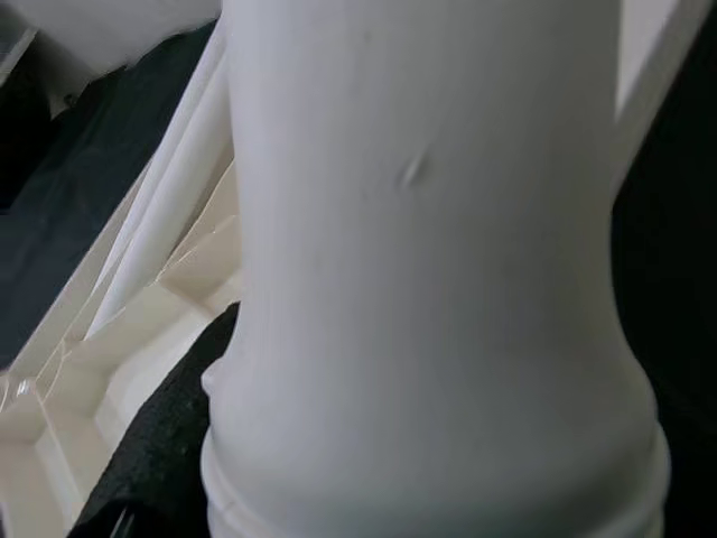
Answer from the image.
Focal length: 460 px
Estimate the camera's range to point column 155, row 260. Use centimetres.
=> 33.1 centimetres
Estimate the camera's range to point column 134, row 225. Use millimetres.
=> 345 millimetres
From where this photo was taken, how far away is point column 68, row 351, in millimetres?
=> 331 millimetres
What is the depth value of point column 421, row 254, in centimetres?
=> 5.4 centimetres
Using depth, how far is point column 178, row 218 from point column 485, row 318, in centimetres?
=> 32.2 centimetres
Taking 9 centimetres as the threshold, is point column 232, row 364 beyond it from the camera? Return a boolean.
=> false
